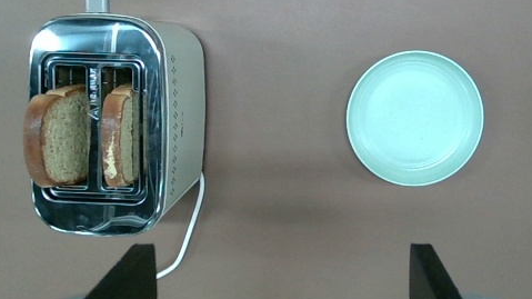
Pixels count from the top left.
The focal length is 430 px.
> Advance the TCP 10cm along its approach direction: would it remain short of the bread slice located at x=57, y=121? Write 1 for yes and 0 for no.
1
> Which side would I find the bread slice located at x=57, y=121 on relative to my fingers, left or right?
left
